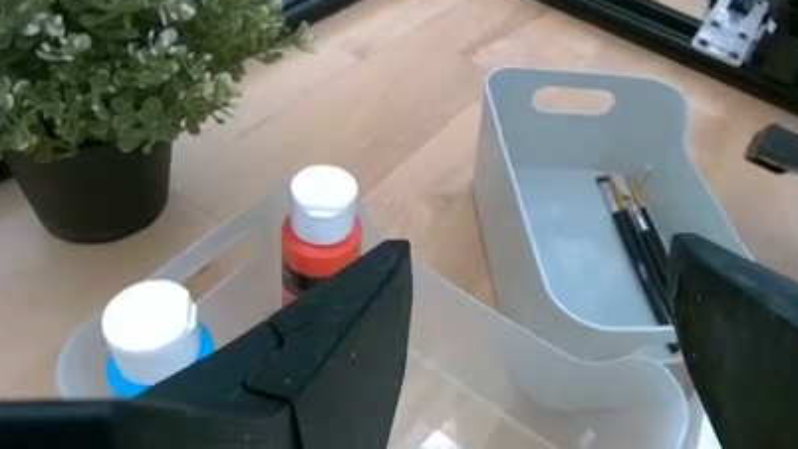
I'm trying to aim at the potted plant at (60, 16) — tell me the sideways and up/down shift. Report lengths in centimeters. No need to be exact.
Answer: Left 15 centimeters / up 2 centimeters
How far does the TCP still need to travel forward to reach the level of the potted plant at (60, 16), in centimeters? No need to be exact.
Answer: About 12 centimeters
